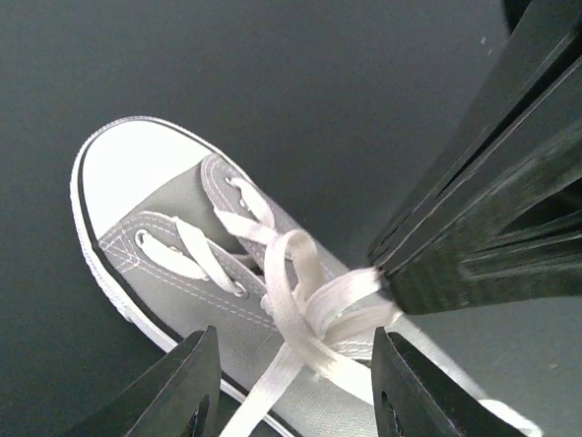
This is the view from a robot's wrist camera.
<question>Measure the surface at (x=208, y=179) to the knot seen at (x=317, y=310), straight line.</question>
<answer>3.7 inches.</answer>
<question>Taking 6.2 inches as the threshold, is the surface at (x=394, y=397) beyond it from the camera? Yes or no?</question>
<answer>No.</answer>
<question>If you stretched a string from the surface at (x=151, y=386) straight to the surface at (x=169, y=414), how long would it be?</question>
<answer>0.2 inches.</answer>
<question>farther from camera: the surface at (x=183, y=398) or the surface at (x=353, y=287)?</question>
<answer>The surface at (x=353, y=287).</answer>
